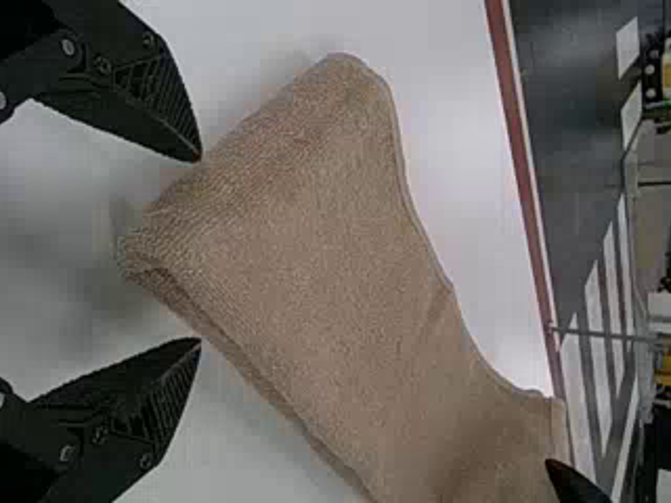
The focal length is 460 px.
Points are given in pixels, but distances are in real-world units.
range the point at [569, 323] to the point at [636, 195]	355 cm
straight-line distance the point at [89, 170] to the point at [558, 177]	382 cm
measured depth of the point at [558, 177]	347 cm
camera range to the point at [89, 170]	19 cm
the point at [506, 32] depth	265 cm
